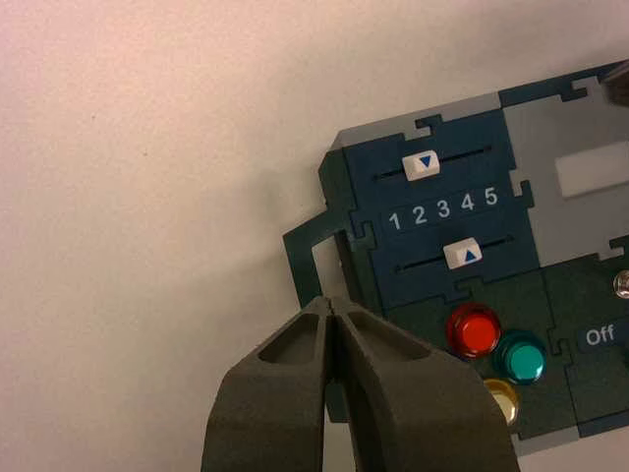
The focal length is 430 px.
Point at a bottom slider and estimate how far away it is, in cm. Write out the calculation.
Location: (463, 254)
Endpoints: (445, 258), (480, 247)
Apparent span = sqrt((480 - 445)^2 + (258 - 247)^2) = 37 px
True span: about 2.0 cm
Depth = focal length * true span / apparent span = 430 * 2.0 / 37 = 23.2 cm
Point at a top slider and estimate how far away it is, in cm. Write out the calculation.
Location: (422, 163)
Endpoints: (404, 169), (439, 161)
Apparent span = sqrt((439 - 404)^2 + (169 - 161)^2) = 36 px
True span: about 2.0 cm
Depth = focal length * true span / apparent span = 430 * 2.0 / 36 = 23.9 cm
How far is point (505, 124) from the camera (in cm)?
25.3
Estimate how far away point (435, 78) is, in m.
0.34
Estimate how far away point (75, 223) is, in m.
0.33
